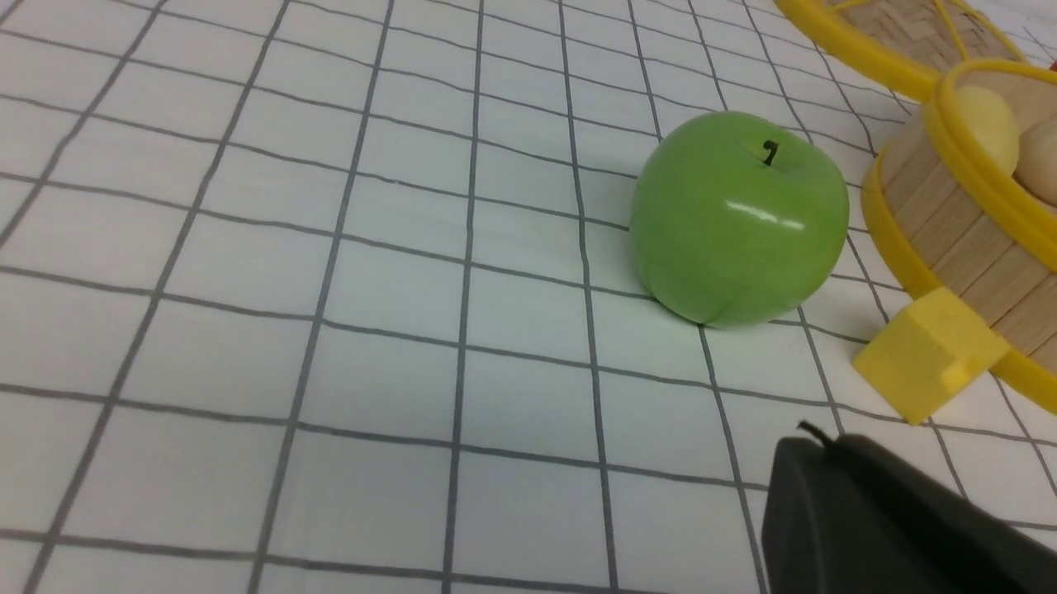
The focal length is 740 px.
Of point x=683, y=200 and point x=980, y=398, point x=683, y=200 is higher.
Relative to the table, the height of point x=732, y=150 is 6.5 centimeters.
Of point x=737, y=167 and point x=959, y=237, point x=737, y=167 is higher.
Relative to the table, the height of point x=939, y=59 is 2.1 centimeters.
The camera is 19.1 centimeters above the table.
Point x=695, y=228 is 4.5 centimeters above the table.
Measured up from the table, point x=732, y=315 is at 2.0 centimeters.
